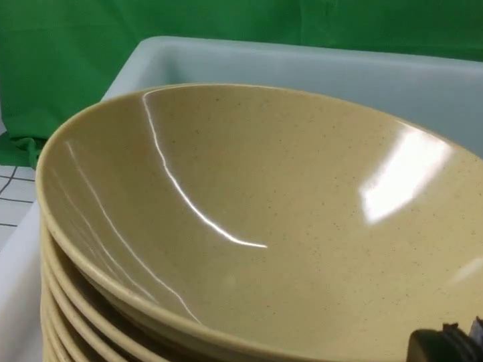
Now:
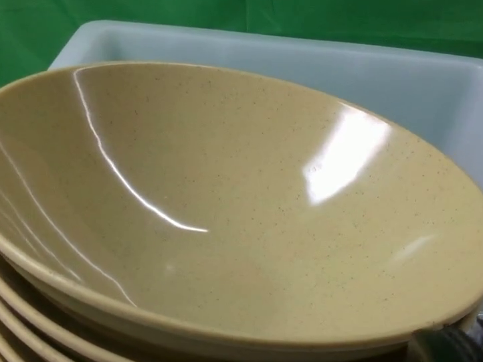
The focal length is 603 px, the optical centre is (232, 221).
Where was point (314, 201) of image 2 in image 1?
[369, 217]
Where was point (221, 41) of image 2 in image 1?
[275, 55]
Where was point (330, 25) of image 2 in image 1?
[383, 37]
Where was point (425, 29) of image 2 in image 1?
[481, 40]
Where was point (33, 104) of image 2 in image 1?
[105, 126]
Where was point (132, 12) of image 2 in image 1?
[189, 27]
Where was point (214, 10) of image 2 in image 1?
[268, 24]
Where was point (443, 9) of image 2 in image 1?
out of view
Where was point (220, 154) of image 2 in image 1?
[278, 171]
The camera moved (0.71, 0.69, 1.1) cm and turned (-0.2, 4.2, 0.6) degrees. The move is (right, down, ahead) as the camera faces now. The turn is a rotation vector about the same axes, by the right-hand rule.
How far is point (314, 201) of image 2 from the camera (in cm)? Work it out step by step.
In image 1: (369, 217)
Lens distortion: small
With the camera's turn undone = (369, 217) rotated by (0.2, -4.2, -0.6) degrees = (323, 214)
Shift in y = 214 − 201 = 13 px
Pixels from centre = 214 − 221 = -7 px
Depth = (focal length × move down − pixels from centre × move ahead) / shift = (603 × 0.69 − (-7) × 1.1) / 13 = (416.07 − (-7.7)) / 13 = 423.77 / 13 = 32.6 cm
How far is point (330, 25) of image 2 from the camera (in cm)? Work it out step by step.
In image 1: (383, 37)
Lens distortion: small
With the camera's turn undone = (383, 37) rotated by (0.2, -4.2, -0.6) degrees = (335, 36)
Shift in y = 36 − 25 = 11 px
Pixels from centre = 36 − 221 = -185 px
Depth = (focal length × move down − pixels from centre × move ahead) / shift = (603 × 0.69 − (-185) × 1.1) / 11 = (416.07 − (-203.5)) / 11 = 619.57 / 11 = 56.3 cm
